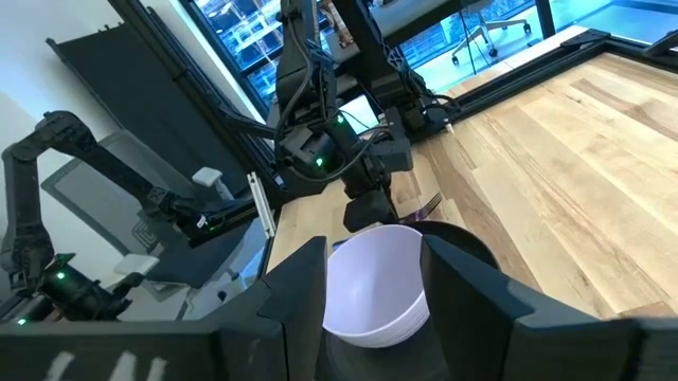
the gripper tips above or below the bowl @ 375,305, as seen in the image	above
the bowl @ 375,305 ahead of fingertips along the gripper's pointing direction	250mm
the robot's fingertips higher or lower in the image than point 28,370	higher
